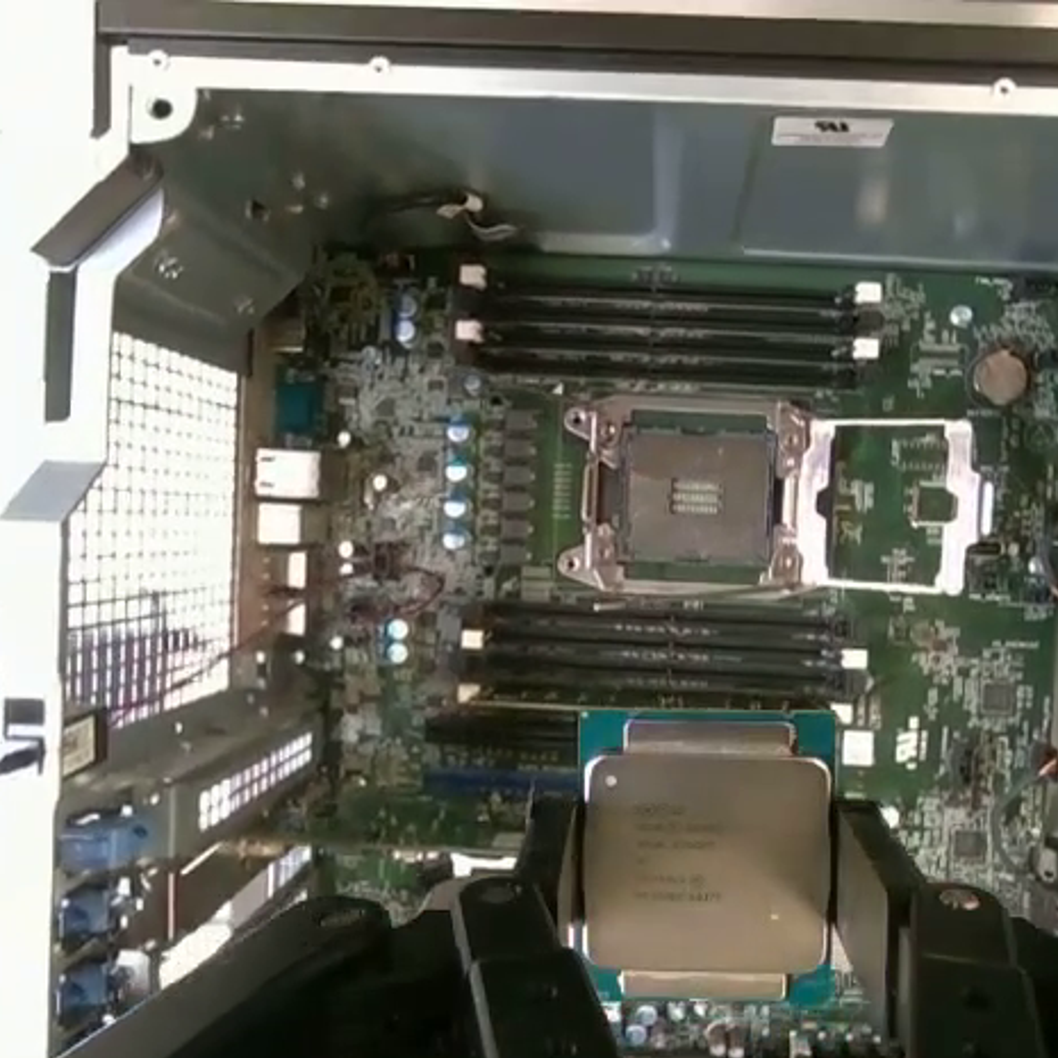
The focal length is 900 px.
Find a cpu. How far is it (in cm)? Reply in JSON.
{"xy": [708, 861], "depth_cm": 15.8}
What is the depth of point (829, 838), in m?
0.158
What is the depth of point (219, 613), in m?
0.309
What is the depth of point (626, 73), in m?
0.199
